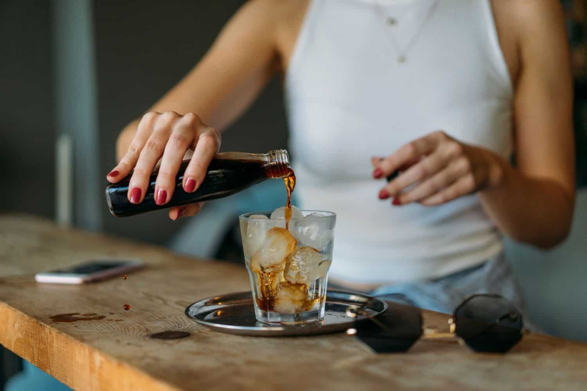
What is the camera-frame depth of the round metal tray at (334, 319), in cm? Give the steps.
Edge pixels: (185, 314), (384, 310)
Real size across the line of sight ~ 23.8 cm
Apparent size = sqrt((384 - 185)**2 + (314 - 310)**2) = 199 px
Focal length ~ 610 px
Distance = focal length * real size / apparent size = 610 * 23.8 / 199 = 73.0 cm
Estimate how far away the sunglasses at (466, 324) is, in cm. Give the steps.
Edge pixels: (347, 331), (524, 330)
Real size across the line of sight ~ 18.5 cm
Apparent size = sqrt((524 - 347)**2 + (331 - 330)**2) = 177 px
Distance = focal length * real size / apparent size = 610 * 18.5 / 177 = 63.8 cm
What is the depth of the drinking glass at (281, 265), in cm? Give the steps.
Edge pixels: (284, 207), (284, 324)
Real size across the line of sight ~ 12.9 cm
Apparent size = 324 - 207 = 117 px
Distance = focal length * real size / apparent size = 610 * 12.9 / 117 = 67.3 cm
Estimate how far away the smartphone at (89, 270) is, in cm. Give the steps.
Edge pixels: (36, 281), (141, 262)
Real size across the line of sight ~ 18.5 cm
Apparent size = sqrt((141 - 36)**2 + (281 - 262)**2) = 107 px
Distance = focal length * real size / apparent size = 610 * 18.5 / 107 = 105.5 cm
